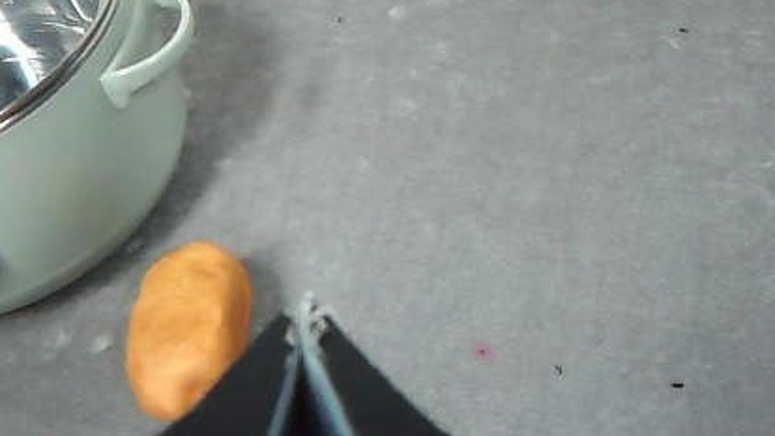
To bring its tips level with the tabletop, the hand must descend 27.2 cm.
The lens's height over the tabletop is 39.0 cm.
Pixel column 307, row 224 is 0.0 cm above the tabletop.
